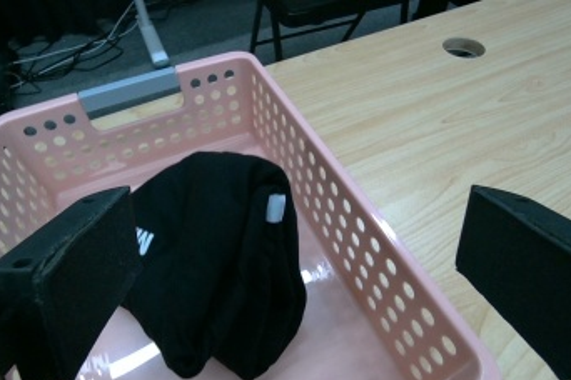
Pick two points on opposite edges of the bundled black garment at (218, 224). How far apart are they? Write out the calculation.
Actual size ≈ 11.0 cm
Endpoints: (211, 357), (222, 152)
Apparent size = √((222 - 211)² + (357 - 152)²) = 205 px
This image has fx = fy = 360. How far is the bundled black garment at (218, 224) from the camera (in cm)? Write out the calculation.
Depth = focal length × actual size / apparent size = 360 × 11.0 / 205 = 19.3 cm
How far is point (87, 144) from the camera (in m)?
0.307
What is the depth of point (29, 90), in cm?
158.4
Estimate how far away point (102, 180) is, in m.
0.333
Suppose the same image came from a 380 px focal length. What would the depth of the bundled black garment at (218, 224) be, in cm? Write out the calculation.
Depth = focal length × actual size / apparent size = 380 × 11.0 / 205 = 20.4 cm
